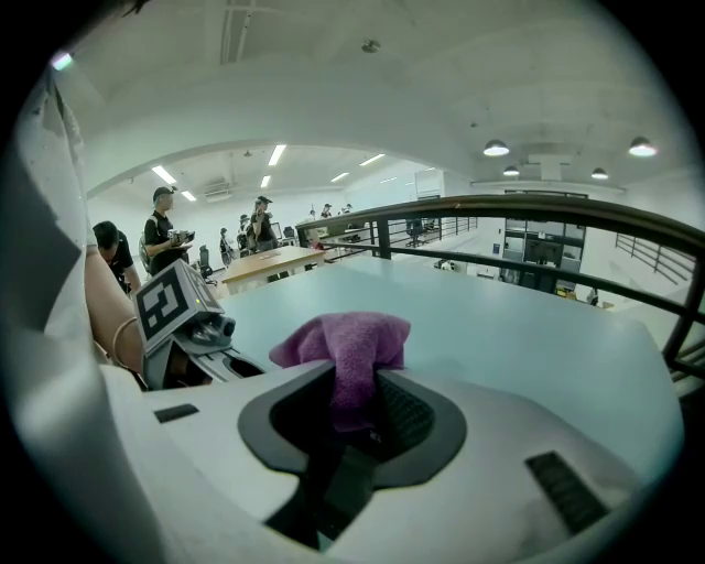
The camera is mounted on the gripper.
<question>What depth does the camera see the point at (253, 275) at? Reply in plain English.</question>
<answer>The point at (253, 275) lies at roughly 1068 mm from the camera.</answer>
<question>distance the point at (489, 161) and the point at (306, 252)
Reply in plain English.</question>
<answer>The segment joining the point at (489, 161) and the point at (306, 252) has a length of 6410 mm.</answer>
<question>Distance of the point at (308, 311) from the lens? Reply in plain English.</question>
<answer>The range from the camera to the point at (308, 311) is 438 mm.</answer>
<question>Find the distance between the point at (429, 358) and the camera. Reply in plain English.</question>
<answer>The distance between the camera and the point at (429, 358) comes out to 238 mm.</answer>
